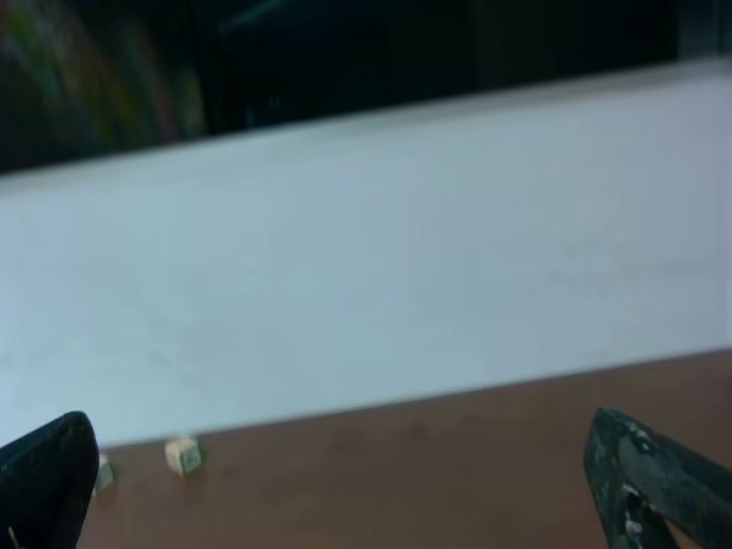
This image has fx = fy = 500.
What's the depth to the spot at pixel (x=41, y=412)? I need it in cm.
62.6 cm
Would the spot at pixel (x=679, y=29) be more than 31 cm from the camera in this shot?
yep
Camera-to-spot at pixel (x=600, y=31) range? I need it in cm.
65.4 cm
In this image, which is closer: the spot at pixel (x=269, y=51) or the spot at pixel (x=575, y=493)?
the spot at pixel (x=575, y=493)
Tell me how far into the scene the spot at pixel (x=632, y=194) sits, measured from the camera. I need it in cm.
62.6 cm
